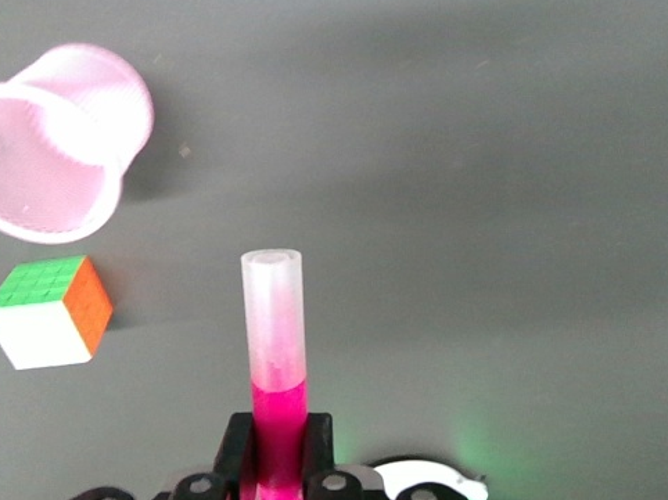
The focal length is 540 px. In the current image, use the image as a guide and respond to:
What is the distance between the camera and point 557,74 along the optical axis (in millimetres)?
356

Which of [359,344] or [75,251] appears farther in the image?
[359,344]

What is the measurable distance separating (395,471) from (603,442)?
230 millimetres

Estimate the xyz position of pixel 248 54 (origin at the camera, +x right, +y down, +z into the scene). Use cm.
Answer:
(-5.4, -12.3, 34.0)

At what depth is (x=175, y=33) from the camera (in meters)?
0.331

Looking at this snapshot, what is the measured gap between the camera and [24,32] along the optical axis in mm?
326

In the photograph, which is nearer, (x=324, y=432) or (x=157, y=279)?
(x=324, y=432)

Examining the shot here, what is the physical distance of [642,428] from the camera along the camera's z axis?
0.576 metres

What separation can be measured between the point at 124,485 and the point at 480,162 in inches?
20.63

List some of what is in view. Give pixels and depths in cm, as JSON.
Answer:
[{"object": "puzzle cube", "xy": [46, 313], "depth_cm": 37.9}, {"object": "marker", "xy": [275, 391], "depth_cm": 13.7}, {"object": "pink cup", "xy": [43, 157], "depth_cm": 34.8}]

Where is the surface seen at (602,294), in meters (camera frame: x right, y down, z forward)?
(0.230, 0.038, 0.466)

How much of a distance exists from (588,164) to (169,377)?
40.1 cm

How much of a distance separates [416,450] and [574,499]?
23.0 centimetres

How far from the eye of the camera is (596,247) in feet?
1.431

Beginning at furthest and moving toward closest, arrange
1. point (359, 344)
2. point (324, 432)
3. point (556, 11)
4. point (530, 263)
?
1. point (359, 344)
2. point (530, 263)
3. point (556, 11)
4. point (324, 432)

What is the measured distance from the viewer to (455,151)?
384 millimetres

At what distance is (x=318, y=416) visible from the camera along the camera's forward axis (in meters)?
0.156

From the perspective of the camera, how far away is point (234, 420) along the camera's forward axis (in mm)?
152
